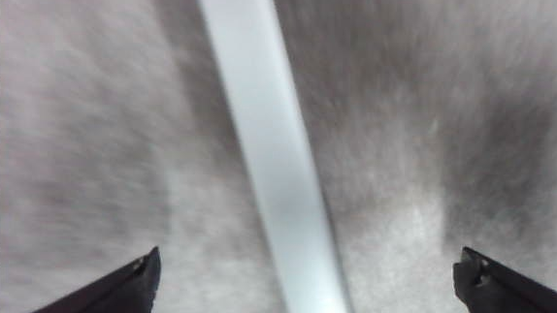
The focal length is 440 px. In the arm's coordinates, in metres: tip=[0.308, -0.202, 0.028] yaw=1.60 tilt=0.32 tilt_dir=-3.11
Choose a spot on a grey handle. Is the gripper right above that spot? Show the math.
Grey handle: at (275, 164)
Where the gripper would land: (311, 254)
Gap right in the image ≈ -0.011 m
Gap up in the image ≈ 0.030 m
Image right, in the arm's axes = (cos(yaw), sin(yaw)) = (cos(1.60), sin(1.60)) = (-0.029, 1.000)
Image up, in the arm's axes = (-sin(yaw), cos(yaw)) = (-1.000, -0.029)
Move = gap right * image right + gap up * image up = -0.011 * (-0.029, 1.000) + 0.030 * (-1.000, -0.029) = (-0.030, -0.012) m
Target = tip + move = (0.308, -0.202) + (-0.030, -0.012) = (0.278, -0.214) m
Distance to move = sqrt((-0.030)^2 + (-0.012)^2) = 0.032 m
Lined up (within 0.02 m)? 0.032 >= 0.02, so no
